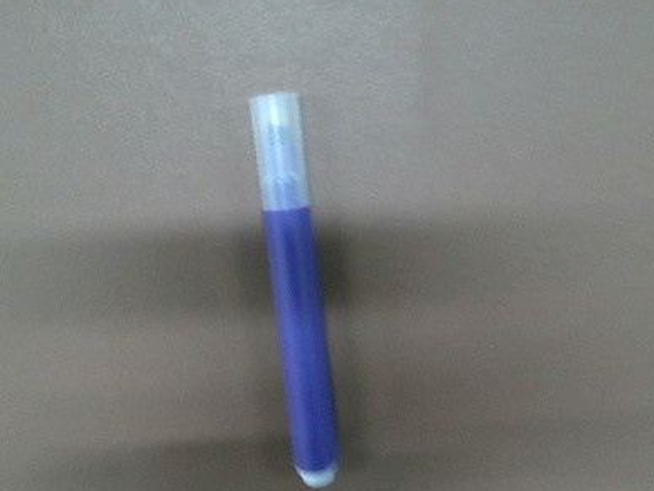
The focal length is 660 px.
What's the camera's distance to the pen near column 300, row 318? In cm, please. Around 21.5 centimeters.
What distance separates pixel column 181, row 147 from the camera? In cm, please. 21.2 centimeters, roughly.
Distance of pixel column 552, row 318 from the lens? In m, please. About 0.225 meters from the camera.
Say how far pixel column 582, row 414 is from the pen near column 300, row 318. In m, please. Just about 0.108 meters.
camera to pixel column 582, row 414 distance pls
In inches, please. 9.1 inches.
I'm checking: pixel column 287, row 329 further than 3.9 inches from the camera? Yes.
